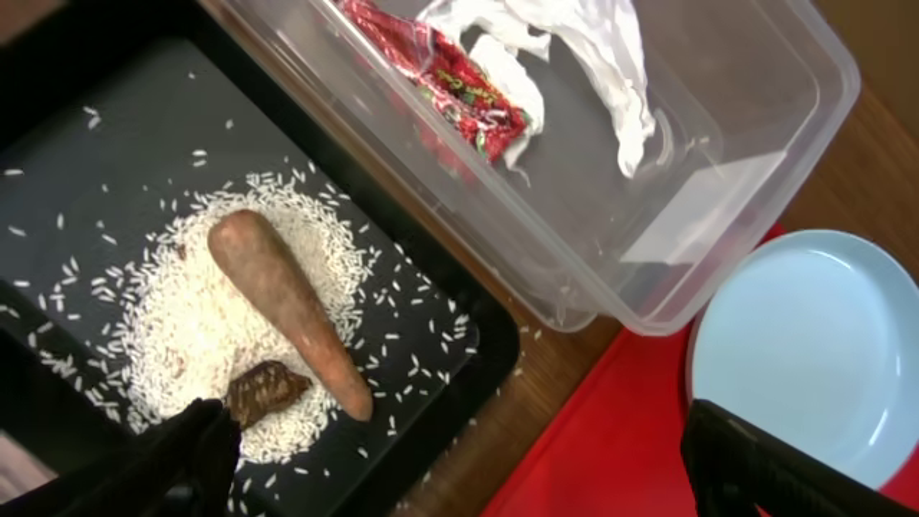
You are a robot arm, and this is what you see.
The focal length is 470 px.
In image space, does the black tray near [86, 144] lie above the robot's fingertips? yes
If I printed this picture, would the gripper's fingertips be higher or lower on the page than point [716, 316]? lower
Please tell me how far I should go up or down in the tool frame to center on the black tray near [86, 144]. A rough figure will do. 21 millimeters up
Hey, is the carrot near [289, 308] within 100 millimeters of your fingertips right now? no
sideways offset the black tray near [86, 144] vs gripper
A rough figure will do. 195 millimeters left
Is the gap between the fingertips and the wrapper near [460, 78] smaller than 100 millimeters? no
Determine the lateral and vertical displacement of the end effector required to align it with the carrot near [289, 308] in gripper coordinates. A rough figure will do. 84 millimeters left, then 51 millimeters down
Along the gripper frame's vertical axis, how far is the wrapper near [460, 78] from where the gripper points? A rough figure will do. 49 millimeters up
